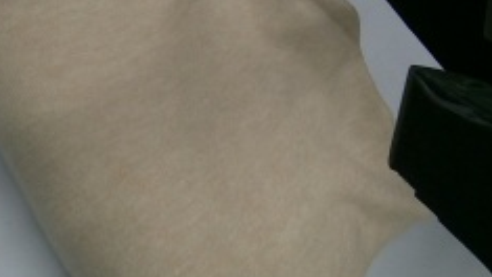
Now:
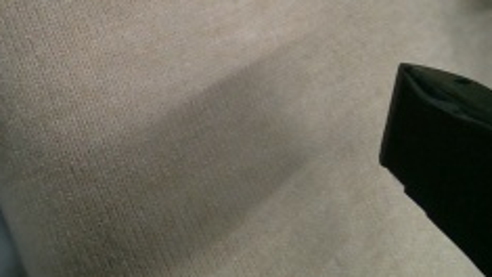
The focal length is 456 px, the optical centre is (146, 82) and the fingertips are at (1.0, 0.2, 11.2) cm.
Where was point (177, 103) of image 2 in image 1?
[89, 113]
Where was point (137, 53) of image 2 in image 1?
[67, 94]
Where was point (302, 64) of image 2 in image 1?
[161, 86]
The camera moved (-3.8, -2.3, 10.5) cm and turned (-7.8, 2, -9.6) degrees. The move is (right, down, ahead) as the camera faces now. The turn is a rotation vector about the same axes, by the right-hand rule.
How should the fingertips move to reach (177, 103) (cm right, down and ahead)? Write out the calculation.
Same point in image 1: (89, 113)
Lens distortion: small
With the camera's turn undone = (89, 113) rotated by (7.8, -2, 9.6) degrees = (74, 40)
Shift in x = 74 - 177 = -103 px
Pixels from centre = 74 - 146 = -72 px
Depth = (focal length * move right - pixels from centre * move ahead) / shift = (456 * (-3.8) - (-72) * 10.5) / (-103) = (-1732.8 - (-756)) / (-103) = -976.8 / (-103) = 9.5 cm
Right of the camera = (x - centre x) * depth / focal length = (177 - 146) * 9.5 / 456 = 0.6 cm
Down from the camera = (y - centre y) * depth / focal length = (103 - 82) * 9.5 / 456 = 0.4 cm
Offset = (right, down, depth) - fingertips = (0.6, 0.4, 9.5) - (1.0, 0.2, 11.2) = (-0.4, 0.2, -1.7) cm
Would the fingertips close on that exact spot? yes
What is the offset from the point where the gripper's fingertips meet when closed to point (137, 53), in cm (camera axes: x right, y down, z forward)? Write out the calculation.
Same point in image 1: (67, 94)
Lens distortion: small
With the camera's turn undone = (67, 94) rotated by (7.8, -2, 9.6) degrees = (54, 17)
Shift in x = 54 - 137 = -83 px
Pixels from centre = 54 - 146 = -92 px
Depth = (focal length * move right - pixels from centre * move ahead) / shift = (456 * (-3.8) - (-92) * 10.5) / (-83) = (-1732.8 - (-966)) / (-83) = -766.8 / (-83) = 9.2 cm
Right of the camera = (x - centre x) * depth / focal length = (137 - 146) * 9.2 / 456 = -0.2 cm
Down from the camera = (y - centre y) * depth / focal length = (53 - 82) * 9.2 / 456 = -0.6 cm
Offset = (right, down, depth) - fingertips = (-0.2, -0.6, 9.2) - (1.0, 0.2, 11.2) = (-1.2, -0.8, -2.0) cm
Would the fingertips close on that exact spot? maybe
